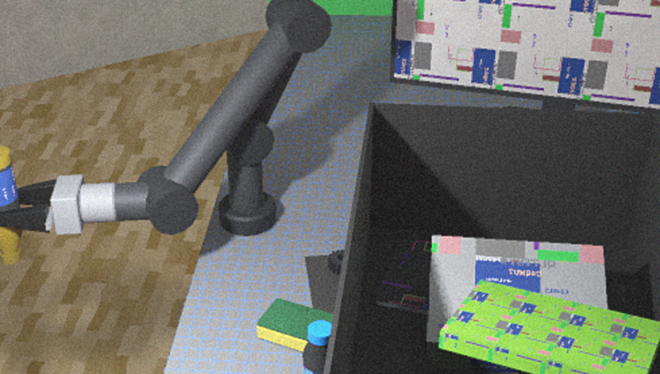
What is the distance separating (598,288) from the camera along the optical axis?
124.5cm

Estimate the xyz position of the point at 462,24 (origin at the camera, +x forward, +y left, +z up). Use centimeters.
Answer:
(171.9, -23.0, 28.3)

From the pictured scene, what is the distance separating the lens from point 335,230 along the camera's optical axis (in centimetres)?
152.6

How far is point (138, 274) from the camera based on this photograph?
106.87 inches

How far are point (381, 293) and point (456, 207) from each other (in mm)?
211

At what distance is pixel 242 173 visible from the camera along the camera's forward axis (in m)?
1.469

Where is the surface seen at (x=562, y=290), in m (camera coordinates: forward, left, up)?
(1.244, -0.295, -0.133)

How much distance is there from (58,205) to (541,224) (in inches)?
28.49

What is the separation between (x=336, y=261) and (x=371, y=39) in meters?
0.871

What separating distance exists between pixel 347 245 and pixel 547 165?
0.450 m

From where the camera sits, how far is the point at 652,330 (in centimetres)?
113.3

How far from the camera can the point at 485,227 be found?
1502mm

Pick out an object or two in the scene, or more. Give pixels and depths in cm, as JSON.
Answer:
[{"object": "sponge", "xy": [289, 323], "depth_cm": 128.3}, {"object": "monitor", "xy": [594, 7], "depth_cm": 163.7}, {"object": "book", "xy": [555, 339], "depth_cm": 110.2}]

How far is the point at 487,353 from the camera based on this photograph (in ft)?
3.577

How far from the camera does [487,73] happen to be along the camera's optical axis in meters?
1.751
